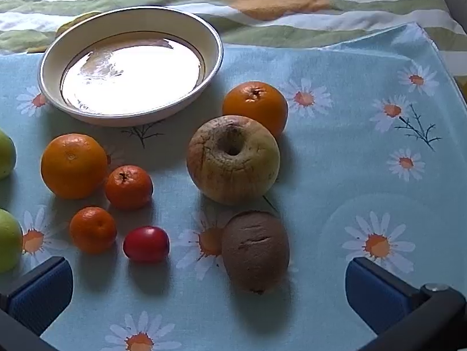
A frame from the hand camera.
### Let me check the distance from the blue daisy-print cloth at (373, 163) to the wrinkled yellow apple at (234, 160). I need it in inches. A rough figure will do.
Approximately 6in.

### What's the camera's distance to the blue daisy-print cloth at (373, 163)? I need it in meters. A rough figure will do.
Approximately 0.38m.

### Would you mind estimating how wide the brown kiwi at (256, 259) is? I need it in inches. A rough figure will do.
Approximately 2in.

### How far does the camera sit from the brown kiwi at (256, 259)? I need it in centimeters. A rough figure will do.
Approximately 29cm.

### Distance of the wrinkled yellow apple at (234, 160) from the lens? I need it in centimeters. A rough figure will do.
Approximately 32cm.

